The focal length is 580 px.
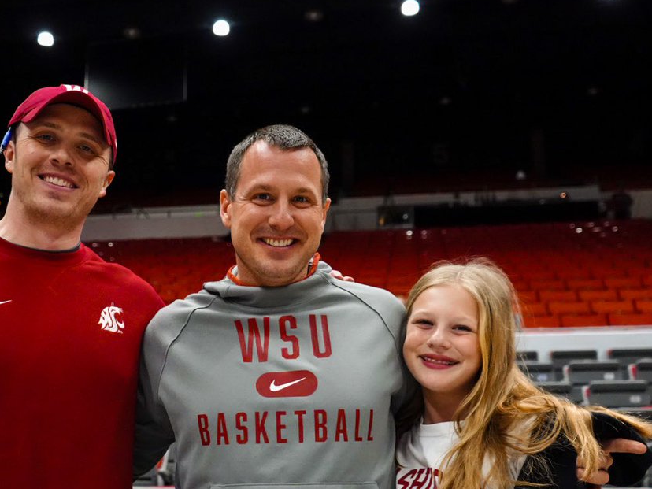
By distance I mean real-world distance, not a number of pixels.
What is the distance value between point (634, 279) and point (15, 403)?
31.1 ft

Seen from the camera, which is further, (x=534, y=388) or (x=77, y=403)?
(x=534, y=388)

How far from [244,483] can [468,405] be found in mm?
535

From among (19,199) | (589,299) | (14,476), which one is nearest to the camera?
(14,476)

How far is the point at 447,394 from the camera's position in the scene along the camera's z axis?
1358 mm

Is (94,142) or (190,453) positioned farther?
(94,142)

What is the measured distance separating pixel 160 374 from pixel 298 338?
0.32m

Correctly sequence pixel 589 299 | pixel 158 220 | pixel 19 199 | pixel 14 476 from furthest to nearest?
pixel 158 220 → pixel 589 299 → pixel 19 199 → pixel 14 476

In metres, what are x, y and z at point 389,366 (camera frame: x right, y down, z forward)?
(0.14, 0.27, 1.30)

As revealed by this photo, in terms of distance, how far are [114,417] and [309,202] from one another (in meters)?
0.64

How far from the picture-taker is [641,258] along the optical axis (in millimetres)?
10108

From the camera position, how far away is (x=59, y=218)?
1321 mm

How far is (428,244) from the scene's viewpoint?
1208 cm

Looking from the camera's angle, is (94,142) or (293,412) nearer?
(293,412)

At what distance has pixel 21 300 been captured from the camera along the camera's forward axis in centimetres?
121

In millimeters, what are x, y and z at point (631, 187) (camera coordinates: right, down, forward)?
(6930, -1260, 14254)

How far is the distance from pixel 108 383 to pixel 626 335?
290 inches

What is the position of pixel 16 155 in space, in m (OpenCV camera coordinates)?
(-0.75, -0.22, 1.37)

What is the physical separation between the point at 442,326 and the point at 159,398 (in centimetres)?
65

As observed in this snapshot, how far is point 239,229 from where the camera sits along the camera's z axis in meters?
1.33

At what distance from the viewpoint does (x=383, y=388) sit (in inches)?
49.2

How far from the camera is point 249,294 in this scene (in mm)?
1314

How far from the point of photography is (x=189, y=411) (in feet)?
3.90
